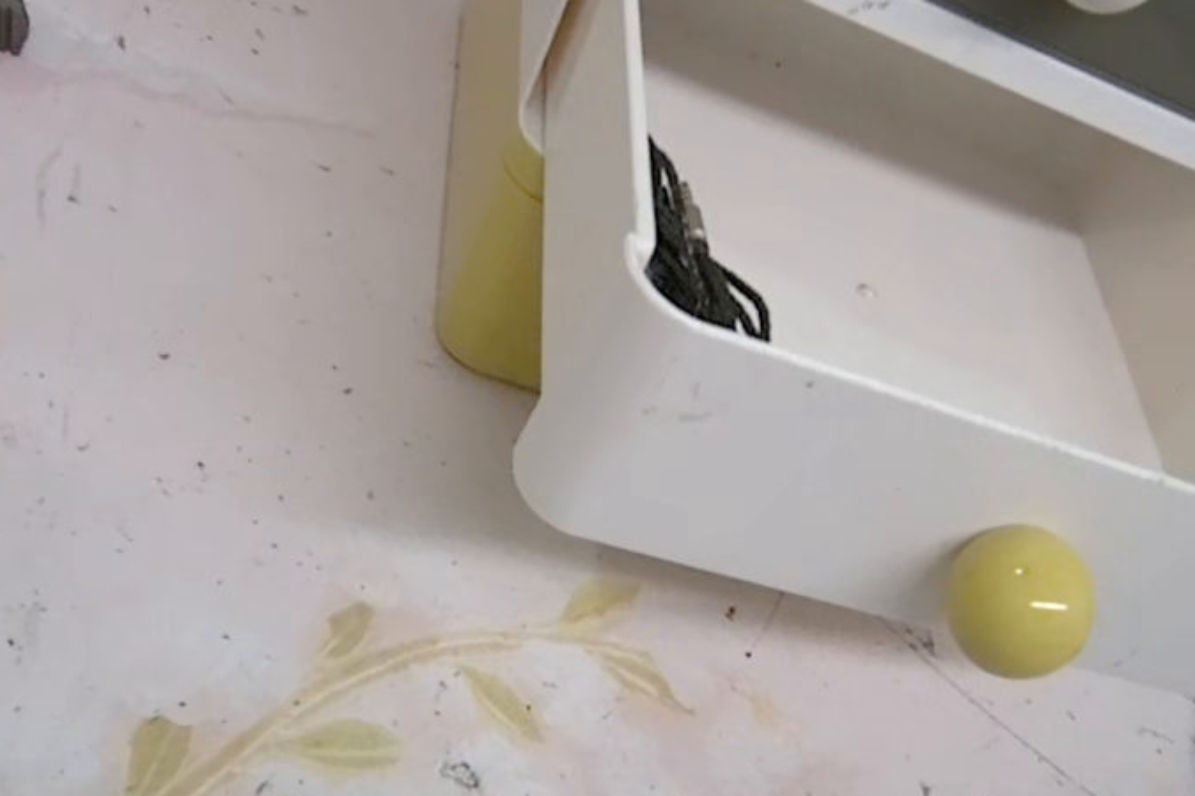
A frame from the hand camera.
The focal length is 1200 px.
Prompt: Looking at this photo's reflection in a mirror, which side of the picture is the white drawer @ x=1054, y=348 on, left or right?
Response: left

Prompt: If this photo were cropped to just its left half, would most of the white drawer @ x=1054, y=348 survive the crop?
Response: no

